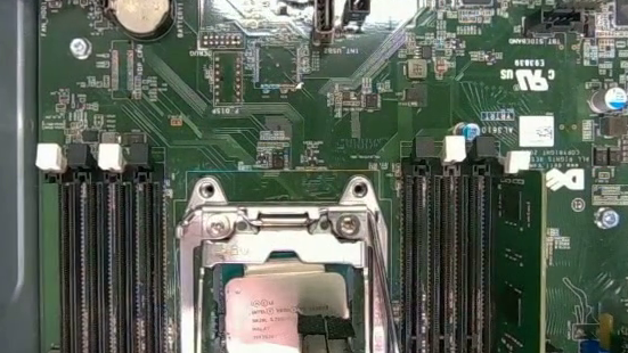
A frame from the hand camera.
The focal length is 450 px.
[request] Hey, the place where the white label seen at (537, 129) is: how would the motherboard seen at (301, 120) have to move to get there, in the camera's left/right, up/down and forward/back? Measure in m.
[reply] right 0.090, down 0.003 and forward 0.001
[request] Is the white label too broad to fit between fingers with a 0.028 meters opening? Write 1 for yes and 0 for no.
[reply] 0
